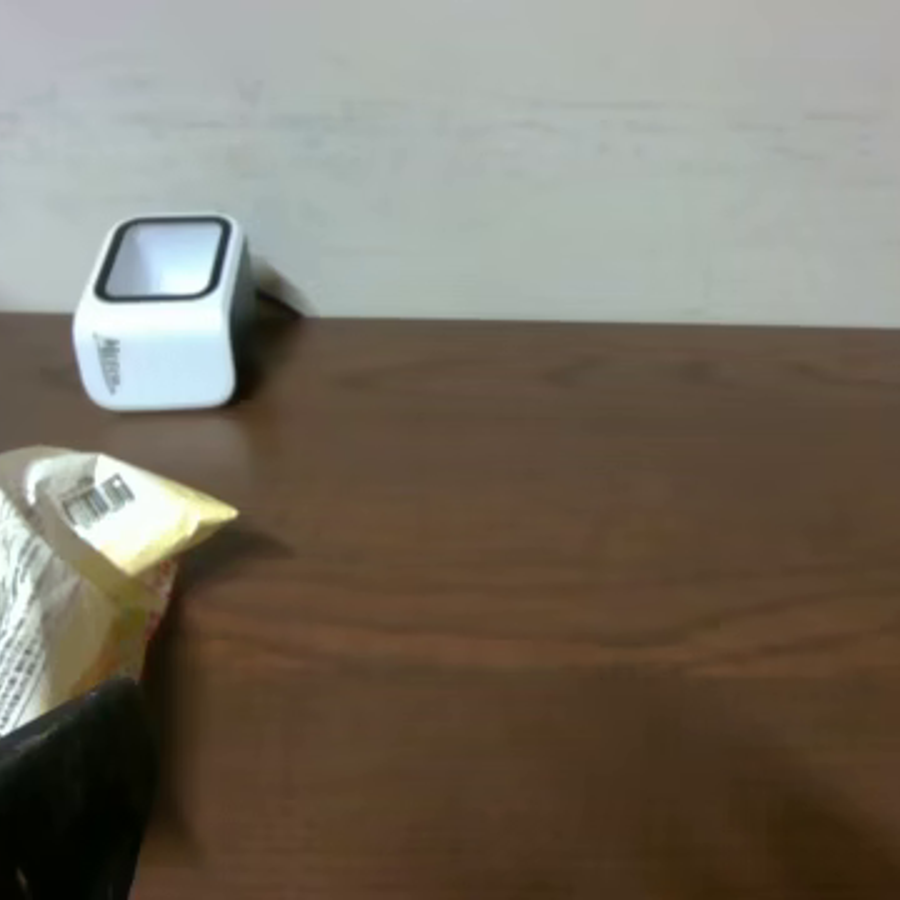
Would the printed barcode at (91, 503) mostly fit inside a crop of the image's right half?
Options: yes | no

no

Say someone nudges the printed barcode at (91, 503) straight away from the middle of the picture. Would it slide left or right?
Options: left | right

left

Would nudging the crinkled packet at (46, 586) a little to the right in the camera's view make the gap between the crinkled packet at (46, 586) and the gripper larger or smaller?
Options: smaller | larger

smaller

